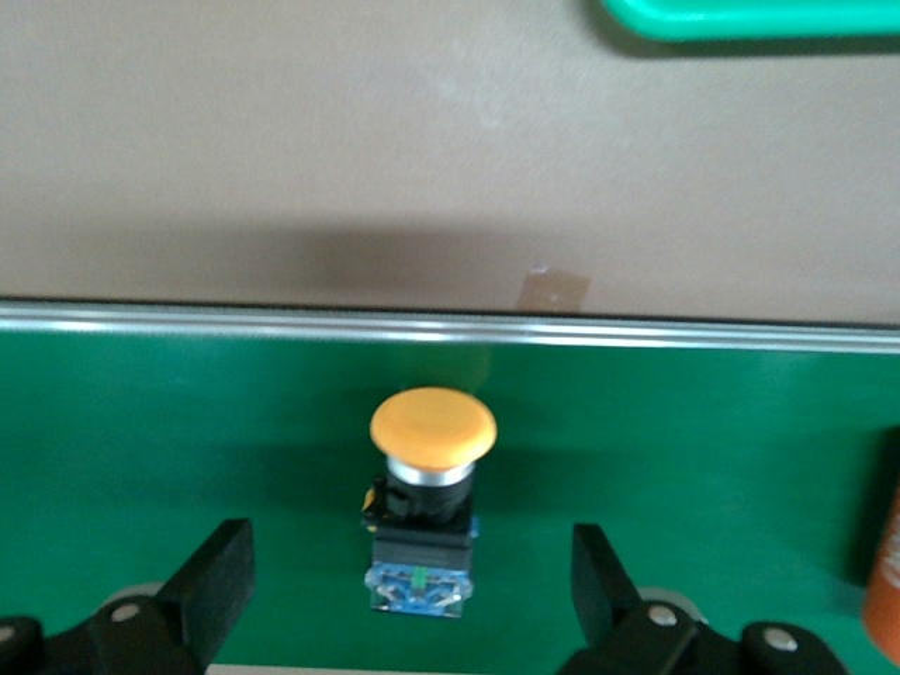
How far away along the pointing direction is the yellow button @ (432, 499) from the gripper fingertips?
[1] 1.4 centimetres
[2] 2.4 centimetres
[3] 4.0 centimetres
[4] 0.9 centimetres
2
